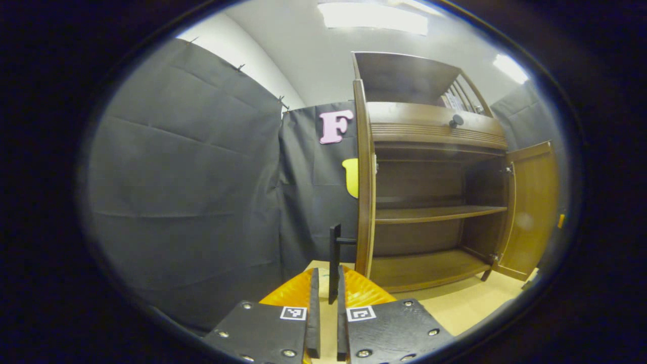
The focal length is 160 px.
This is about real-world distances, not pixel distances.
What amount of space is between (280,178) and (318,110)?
0.872 metres

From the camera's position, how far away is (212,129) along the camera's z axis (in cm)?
76.7

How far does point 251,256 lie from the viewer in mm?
937

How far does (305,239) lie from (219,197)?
0.826 metres

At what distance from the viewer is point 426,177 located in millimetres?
777

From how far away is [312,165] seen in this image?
56.02 inches

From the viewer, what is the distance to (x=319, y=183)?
54.55 inches

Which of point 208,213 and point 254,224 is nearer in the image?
point 208,213

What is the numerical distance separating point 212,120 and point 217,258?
94.2 cm

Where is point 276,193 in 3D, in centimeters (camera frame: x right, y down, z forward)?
(-38.8, 8.7, 131.9)

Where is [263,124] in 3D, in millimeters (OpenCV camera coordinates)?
(-515, -593, 1252)

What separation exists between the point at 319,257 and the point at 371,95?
4.966 feet

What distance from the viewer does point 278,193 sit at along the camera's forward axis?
4.444 ft

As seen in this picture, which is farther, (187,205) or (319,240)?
(319,240)

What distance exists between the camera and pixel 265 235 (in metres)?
1.102

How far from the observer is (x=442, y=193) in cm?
74.7

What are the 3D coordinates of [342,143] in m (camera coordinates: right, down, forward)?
(0.175, -0.421, 1.397)

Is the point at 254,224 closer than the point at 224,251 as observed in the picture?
No

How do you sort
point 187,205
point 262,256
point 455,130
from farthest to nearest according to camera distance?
point 262,256, point 187,205, point 455,130

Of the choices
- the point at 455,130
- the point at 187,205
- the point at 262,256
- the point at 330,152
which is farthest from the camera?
the point at 330,152

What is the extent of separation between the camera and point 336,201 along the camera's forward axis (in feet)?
4.396

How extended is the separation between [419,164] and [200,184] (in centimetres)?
121.1

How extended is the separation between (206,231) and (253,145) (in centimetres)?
78.1
